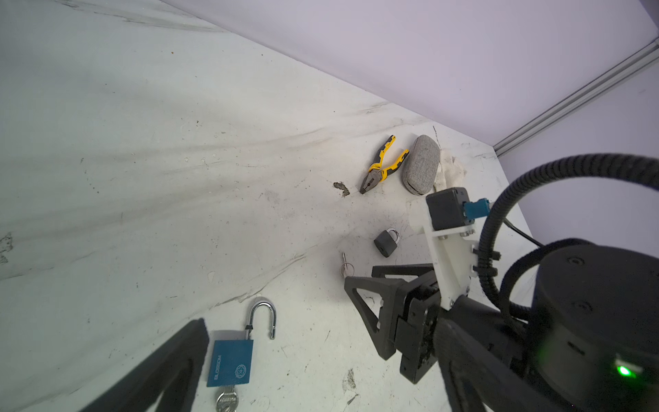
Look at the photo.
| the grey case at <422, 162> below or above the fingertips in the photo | Above |
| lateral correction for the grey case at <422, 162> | Right |
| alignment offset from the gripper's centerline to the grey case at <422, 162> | Right: 202 mm; down: 52 mm |
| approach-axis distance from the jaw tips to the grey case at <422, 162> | 384 mm |
